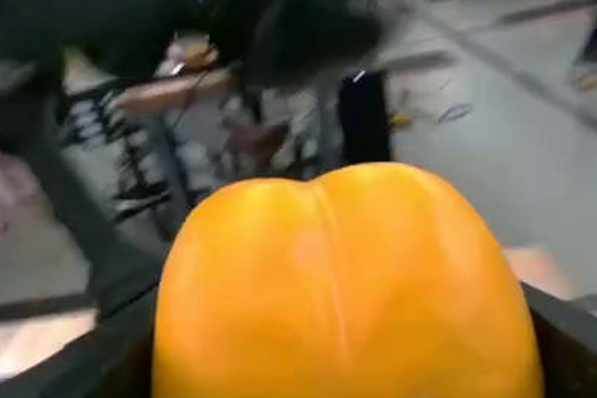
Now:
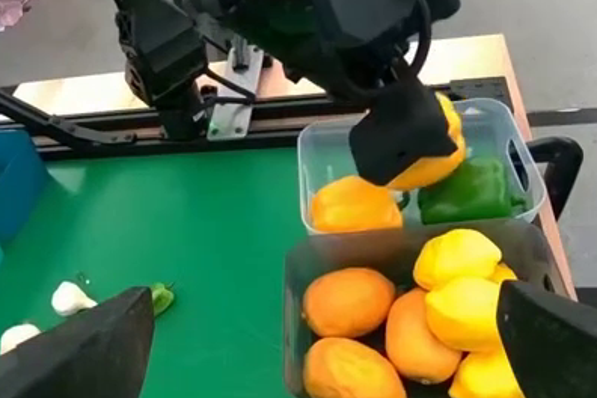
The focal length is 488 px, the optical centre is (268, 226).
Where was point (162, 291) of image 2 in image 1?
out of view
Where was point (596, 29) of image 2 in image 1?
[562, 218]
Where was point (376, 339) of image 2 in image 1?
out of view
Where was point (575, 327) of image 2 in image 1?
on the gripper
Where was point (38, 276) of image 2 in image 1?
out of view
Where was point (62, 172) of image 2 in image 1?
out of view
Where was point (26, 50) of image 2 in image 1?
out of view
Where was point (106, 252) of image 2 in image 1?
out of view
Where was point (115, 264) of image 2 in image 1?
out of view
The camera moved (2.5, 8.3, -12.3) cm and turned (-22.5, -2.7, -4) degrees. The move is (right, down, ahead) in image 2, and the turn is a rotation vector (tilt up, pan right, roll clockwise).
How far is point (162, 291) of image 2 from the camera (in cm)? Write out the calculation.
Same point in image 1: out of view, so can't triangulate
Depth ~ 48.2 cm
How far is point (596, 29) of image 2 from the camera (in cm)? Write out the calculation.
Same point in image 1: (562, 218)
Lens distortion: small
Without the rotation = (562, 218) rotated by (22.5, 2.7, 4) degrees = (627, 36)
Parallax in x = 627 - 596 = 31 px
Pixels from centre = 627 - 268 = 359 px
Depth = (focal length * move right - pixels from centre * move ahead) / parallax = (488 * 2.5 - 359 * (-12.3)) / 31 = (1220 - (-4415.7)) / 31 = 5635.7 / 31 = 181.8 cm
